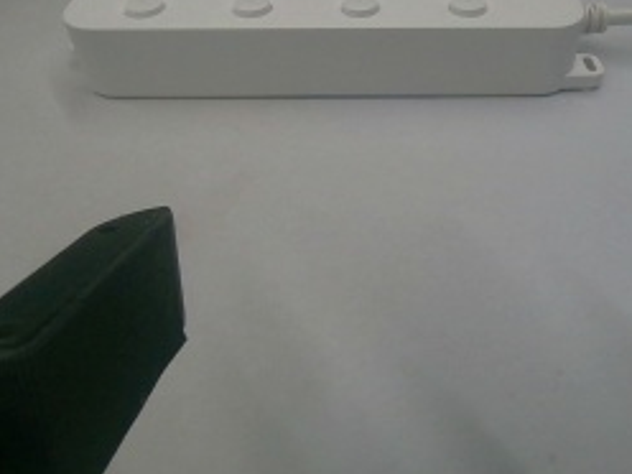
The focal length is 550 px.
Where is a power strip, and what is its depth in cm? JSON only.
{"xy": [194, 26], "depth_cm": 20.4}
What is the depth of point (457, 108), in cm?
22.2
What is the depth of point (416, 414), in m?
0.136
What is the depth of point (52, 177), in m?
0.194
